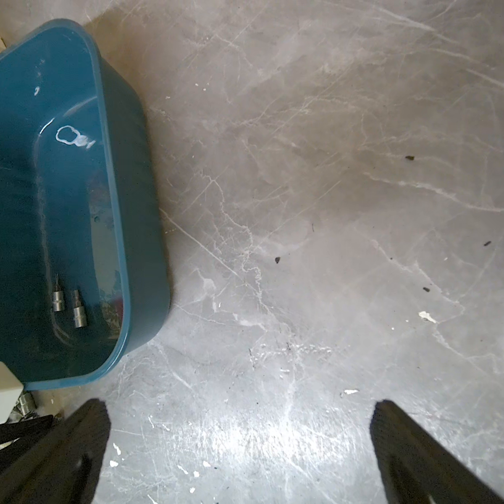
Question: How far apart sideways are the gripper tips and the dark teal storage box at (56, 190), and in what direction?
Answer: 18.4 cm left

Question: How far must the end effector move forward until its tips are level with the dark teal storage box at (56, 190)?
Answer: 22.3 cm

